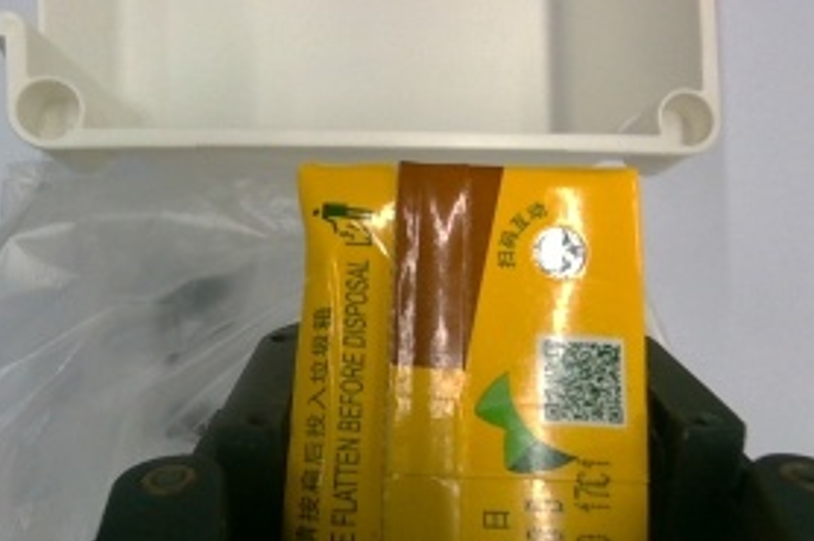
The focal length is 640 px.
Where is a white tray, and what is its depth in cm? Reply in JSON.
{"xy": [505, 80], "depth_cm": 25.7}
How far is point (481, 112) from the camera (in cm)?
25.5
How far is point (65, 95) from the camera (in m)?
0.163
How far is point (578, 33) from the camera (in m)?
0.252
